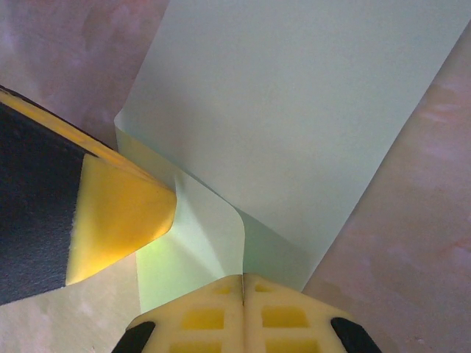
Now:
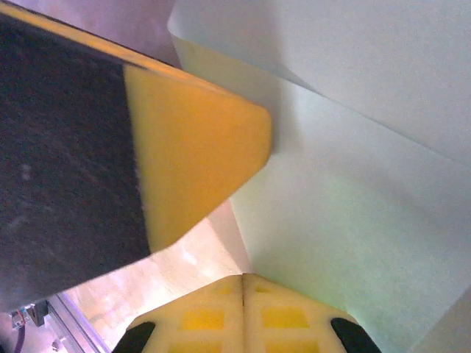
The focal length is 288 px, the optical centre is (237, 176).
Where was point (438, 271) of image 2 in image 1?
hidden
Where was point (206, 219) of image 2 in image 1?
[112, 272]
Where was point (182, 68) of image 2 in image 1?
[118, 151]
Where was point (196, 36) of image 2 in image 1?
[134, 132]
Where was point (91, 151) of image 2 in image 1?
[50, 206]
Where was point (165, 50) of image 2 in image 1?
[108, 135]
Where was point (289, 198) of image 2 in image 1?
[182, 258]
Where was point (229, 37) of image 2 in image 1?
[158, 140]
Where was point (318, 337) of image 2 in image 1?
on the gripper
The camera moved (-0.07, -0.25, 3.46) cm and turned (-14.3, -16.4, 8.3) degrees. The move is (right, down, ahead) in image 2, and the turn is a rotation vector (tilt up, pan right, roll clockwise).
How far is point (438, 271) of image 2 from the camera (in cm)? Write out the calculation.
In image 1: hidden, so can't triangulate
Depth by eye ≈ 6.0 cm
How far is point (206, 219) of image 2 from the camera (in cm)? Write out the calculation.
In image 1: (112, 272)
Lens distortion: small
Without the rotation = (112, 272) rotated by (14.3, 16.4, -8.3) degrees = (213, 202)
Disparity in y = 202 - 219 = -17 px
Pixels from centre = 202 - 176 = 26 px
Depth = (focal length × move down - pixels from centre × move ahead) / disparity = (288 × (-0.25) - 26 × 3.46) / (-17) = (-72 - 89.96) / (-17) = -161.96 / (-17) = 9.5 cm
